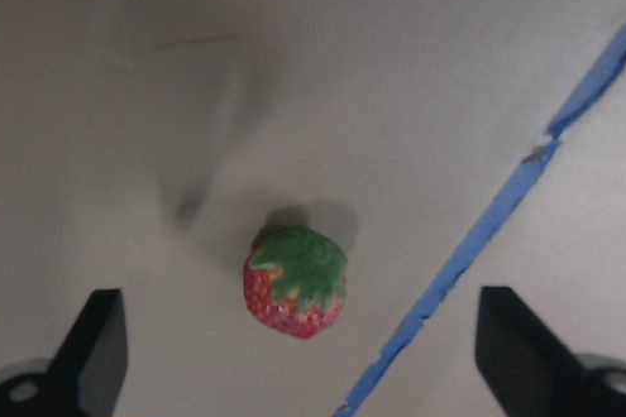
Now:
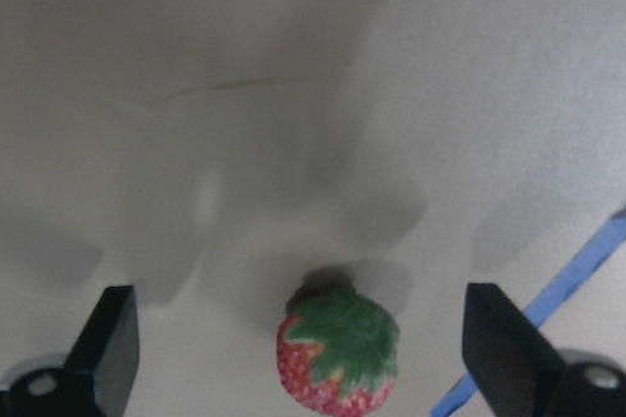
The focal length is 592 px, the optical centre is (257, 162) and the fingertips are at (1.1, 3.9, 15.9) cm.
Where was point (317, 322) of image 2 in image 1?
[277, 251]
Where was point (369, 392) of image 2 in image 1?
[321, 309]
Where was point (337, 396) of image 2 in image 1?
[294, 312]
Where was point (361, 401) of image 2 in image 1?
[314, 317]
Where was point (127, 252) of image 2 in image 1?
[109, 194]
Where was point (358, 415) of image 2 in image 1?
[312, 331]
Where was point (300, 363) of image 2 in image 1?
[263, 286]
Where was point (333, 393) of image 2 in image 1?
[291, 310]
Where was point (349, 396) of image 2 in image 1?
[305, 312]
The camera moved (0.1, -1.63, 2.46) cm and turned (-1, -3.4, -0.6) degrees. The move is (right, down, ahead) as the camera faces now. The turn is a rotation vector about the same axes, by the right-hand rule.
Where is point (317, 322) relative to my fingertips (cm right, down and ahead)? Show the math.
In image 1: (277, 251)
Lens distortion: small
Without the rotation = (277, 251) rotated by (1, 3.4, 0.6) degrees = (311, 241)
Parallax in y = 241 - 322 = -81 px
Pixels from centre = 241 - 162 = 79 px
Depth = (focal length × move down - pixels from centre × move ahead) / parallax = (592 × (-1.63) - 79 × 2.46) / (-81) = (-964.96 - 194.34) / (-81) = -1159.3 / (-81) = 14.3 cm
Right of the camera = (x - centre x) × depth / focal length = (317 - 257) × 14.3 / 592 = 1.4 cm
Down from the camera = (y - centre y) × depth / focal length = (322 - 162) × 14.3 / 592 = 3.9 cm
From the fingertips = (right, down, depth) - fingertips = (1.4, 3.9, 14.3) - (1.1, 3.9, 15.9) = (0.3, 0.0, -1.6) cm
Between the fingers? yes
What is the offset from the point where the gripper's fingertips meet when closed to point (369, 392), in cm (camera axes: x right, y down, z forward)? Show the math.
In image 1: (321, 309)
Lens distortion: small
Without the rotation = (321, 309) rotated by (1, 3.4, 0.6) degrees = (355, 300)
Parallax in y = 300 - 392 = -92 px
Pixels from centre = 300 - 162 = 138 px
Depth = (focal length × move down - pixels from centre × move ahead) / parallax = (592 × (-1.63) - 138 × 2.46) / (-92) = (-964.96 - 339.48) / (-92) = -1304.44 / (-92) = 14.2 cm
Right of the camera = (x - centre x) × depth / focal length = (369 - 257) × 14.2 / 592 = 2.7 cm
Down from the camera = (y - centre y) × depth / focal length = (392 - 162) × 14.2 / 592 = 5.5 cm
From the fingertips = (right, down, depth) - fingertips = (2.7, 5.5, 14.2) - (1.1, 3.9, 15.9) = (1.6, 1.6, -1.7) cm
Between the fingers? maybe
